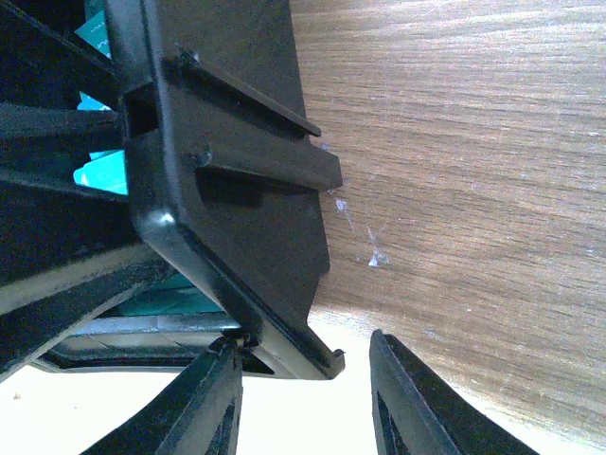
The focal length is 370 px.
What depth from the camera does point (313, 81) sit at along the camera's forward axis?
12.8cm

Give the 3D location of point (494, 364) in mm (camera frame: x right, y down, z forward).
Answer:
(54, 38, 103)

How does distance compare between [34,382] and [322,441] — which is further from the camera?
[34,382]

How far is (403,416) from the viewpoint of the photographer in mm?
70

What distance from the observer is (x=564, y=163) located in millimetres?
96

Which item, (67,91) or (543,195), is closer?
(543,195)

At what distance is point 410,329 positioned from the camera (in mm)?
114

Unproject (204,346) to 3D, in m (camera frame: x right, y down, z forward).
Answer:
(-0.027, 0.032, 0.100)

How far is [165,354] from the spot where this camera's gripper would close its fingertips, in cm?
4.5

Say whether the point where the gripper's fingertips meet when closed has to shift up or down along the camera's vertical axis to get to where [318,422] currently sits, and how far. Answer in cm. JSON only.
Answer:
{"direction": "down", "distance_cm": 3.4}

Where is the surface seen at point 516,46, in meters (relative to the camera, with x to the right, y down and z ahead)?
(0.058, -0.050, 0.101)

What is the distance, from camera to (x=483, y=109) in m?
0.10

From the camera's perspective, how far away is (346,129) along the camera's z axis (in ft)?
0.40

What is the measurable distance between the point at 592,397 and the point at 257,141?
0.10 m

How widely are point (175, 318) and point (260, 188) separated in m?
0.04

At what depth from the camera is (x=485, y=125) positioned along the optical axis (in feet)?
0.34

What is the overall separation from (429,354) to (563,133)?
7.1 centimetres

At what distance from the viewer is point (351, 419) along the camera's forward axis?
0.400 ft

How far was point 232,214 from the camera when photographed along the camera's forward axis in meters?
0.07

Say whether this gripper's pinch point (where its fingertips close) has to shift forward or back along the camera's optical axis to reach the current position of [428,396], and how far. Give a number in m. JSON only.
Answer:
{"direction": "back", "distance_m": 0.033}

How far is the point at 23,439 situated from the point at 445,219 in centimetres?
25.4

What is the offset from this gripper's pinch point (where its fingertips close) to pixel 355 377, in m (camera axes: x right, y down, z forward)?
(0.016, 0.016, 0.026)

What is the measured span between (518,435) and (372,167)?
0.09 metres

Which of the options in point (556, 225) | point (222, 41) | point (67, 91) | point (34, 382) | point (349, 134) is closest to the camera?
point (222, 41)

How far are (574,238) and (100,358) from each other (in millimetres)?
149

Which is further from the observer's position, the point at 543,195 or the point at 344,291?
the point at 344,291

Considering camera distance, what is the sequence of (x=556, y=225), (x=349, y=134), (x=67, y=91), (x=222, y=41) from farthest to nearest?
(x=67, y=91) → (x=349, y=134) → (x=556, y=225) → (x=222, y=41)
